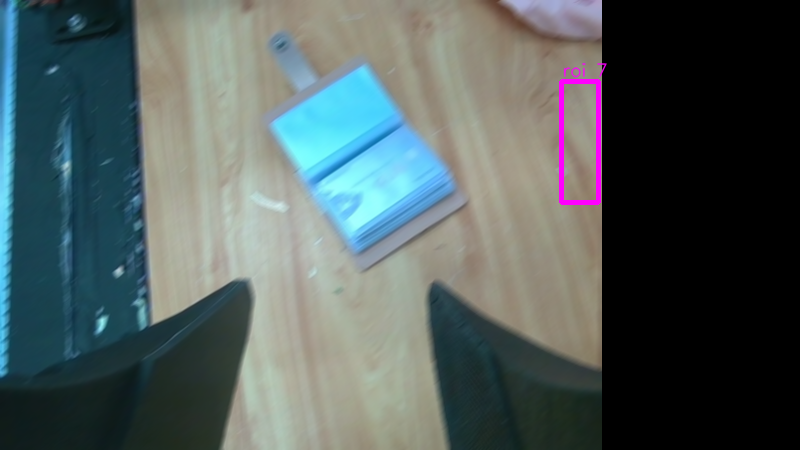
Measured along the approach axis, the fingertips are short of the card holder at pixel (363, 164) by 19 centimeters.
